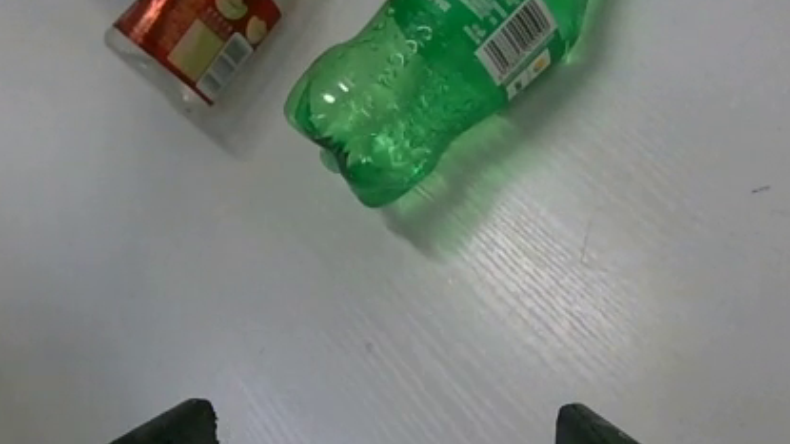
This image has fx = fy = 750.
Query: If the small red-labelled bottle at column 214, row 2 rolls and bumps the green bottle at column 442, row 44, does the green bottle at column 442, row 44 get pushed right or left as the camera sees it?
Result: Right
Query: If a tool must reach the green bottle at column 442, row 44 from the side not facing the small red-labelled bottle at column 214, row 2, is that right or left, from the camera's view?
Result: Right
